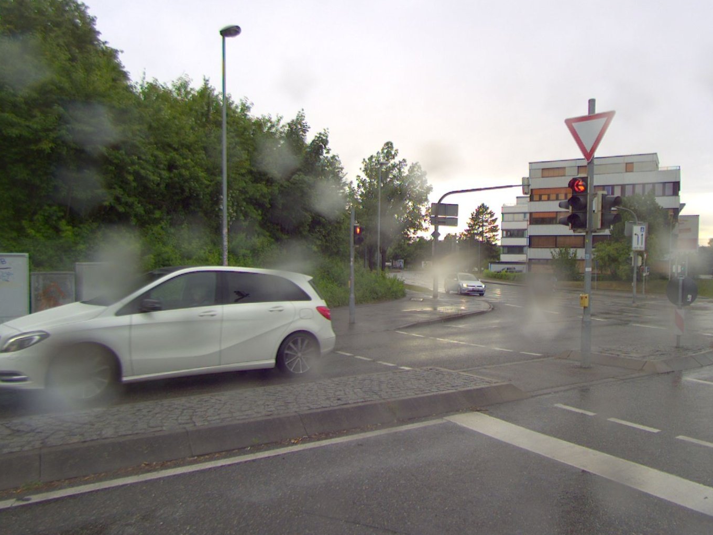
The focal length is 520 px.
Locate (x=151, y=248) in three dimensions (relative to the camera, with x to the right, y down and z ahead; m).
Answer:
(-5.70, -0.52, 14.91)

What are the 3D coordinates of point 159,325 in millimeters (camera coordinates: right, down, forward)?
(-2383, 678, 6468)

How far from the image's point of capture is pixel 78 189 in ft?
46.7

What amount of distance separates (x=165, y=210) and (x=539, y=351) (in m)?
15.0

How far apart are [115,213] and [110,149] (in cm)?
292

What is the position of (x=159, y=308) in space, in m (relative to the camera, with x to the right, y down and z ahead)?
(-2.43, 0.50, 6.58)

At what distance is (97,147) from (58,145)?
3.07ft

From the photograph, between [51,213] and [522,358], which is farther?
[51,213]

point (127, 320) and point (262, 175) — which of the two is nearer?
point (127, 320)

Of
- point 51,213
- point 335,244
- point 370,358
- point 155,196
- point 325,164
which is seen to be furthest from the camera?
point 335,244

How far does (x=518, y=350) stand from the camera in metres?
9.91

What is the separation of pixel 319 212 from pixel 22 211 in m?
14.5

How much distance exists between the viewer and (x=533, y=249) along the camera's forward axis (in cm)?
7161

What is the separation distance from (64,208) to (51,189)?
924mm

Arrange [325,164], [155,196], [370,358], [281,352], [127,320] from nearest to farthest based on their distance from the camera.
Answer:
[127,320], [281,352], [370,358], [155,196], [325,164]

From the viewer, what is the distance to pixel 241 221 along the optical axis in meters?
21.0

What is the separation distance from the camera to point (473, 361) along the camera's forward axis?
27.8ft

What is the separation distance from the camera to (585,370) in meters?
7.66

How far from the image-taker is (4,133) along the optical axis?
525 inches

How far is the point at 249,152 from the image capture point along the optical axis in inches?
864

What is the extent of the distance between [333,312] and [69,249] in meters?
9.23

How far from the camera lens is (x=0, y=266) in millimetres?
10777
